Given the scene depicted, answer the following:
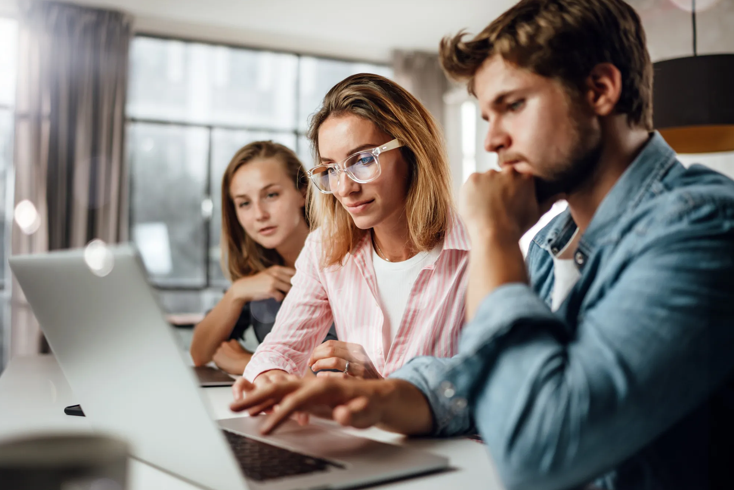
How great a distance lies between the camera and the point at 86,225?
15.3 ft

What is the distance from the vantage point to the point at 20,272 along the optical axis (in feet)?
2.52

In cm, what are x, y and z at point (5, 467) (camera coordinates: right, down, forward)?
(-22, 13, 37)

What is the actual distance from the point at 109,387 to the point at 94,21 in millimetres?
4791

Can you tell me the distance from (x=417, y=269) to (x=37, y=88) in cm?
425

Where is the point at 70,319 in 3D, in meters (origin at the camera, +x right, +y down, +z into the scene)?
(-0.33, 0.08, 0.71)

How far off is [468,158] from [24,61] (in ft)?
12.4

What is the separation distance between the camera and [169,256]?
16.7 feet

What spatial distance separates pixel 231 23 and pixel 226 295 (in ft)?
12.2

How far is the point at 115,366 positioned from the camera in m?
0.65

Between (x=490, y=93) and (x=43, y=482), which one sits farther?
(x=490, y=93)

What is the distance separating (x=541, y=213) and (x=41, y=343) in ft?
13.1

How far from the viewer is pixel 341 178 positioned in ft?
4.65

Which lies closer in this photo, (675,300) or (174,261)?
(675,300)

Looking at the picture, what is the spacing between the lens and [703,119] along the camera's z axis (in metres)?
1.89

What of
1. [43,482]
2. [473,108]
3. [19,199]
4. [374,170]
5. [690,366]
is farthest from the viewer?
[473,108]

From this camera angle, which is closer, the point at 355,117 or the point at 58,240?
the point at 355,117

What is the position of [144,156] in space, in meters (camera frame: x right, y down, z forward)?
(-1.80, -0.71, 5.05)

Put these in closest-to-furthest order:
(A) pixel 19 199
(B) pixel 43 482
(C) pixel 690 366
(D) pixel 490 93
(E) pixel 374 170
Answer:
(B) pixel 43 482 < (C) pixel 690 366 < (D) pixel 490 93 < (E) pixel 374 170 < (A) pixel 19 199

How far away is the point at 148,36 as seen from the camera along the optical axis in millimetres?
5047

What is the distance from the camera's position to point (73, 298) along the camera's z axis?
67cm

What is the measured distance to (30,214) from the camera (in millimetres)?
4538

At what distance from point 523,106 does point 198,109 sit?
474 centimetres
